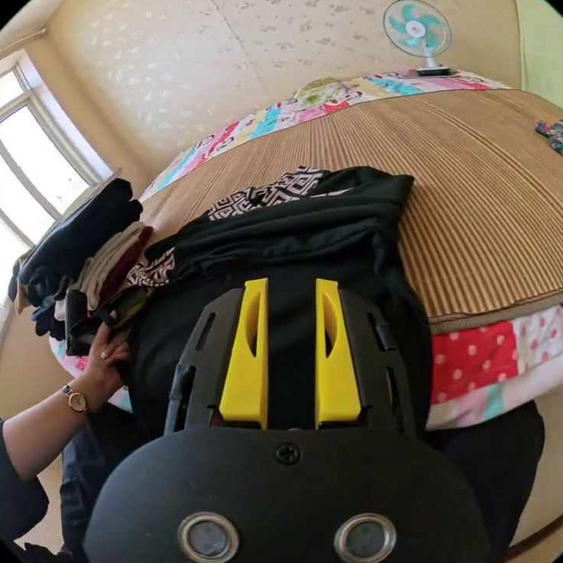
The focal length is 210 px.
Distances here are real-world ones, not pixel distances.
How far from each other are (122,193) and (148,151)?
1.73 meters

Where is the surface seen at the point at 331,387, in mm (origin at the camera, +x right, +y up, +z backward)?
(16, -35, -65)

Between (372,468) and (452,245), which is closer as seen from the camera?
(372,468)

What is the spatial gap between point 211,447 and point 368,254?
0.737ft

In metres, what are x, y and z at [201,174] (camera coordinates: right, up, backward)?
(-0.341, 0.457, -0.826)

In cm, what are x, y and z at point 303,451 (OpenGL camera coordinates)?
(0.5, -4.2, -4.3)

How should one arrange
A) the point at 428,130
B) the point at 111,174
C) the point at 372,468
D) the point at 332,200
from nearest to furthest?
the point at 372,468 < the point at 332,200 < the point at 428,130 < the point at 111,174

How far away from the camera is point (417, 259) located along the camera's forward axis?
0.690 ft

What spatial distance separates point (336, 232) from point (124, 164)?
2.34m

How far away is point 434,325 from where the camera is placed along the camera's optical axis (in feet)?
0.54

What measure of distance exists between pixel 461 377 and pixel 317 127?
0.80m

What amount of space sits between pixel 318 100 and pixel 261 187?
0.98 metres

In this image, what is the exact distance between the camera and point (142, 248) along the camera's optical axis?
0.60 metres

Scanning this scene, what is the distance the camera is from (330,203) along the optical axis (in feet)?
0.88

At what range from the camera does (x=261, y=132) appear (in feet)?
2.89

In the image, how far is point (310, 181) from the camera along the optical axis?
382mm

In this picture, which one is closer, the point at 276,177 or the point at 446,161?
the point at 446,161

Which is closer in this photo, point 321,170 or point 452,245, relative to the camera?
point 452,245

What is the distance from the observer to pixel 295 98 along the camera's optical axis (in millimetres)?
1163

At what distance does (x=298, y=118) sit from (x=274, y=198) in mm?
757

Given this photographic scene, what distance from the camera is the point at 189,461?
0.132 feet

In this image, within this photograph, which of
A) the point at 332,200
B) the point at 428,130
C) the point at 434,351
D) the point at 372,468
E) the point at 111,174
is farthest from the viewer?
the point at 111,174

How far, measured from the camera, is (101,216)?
0.46 metres
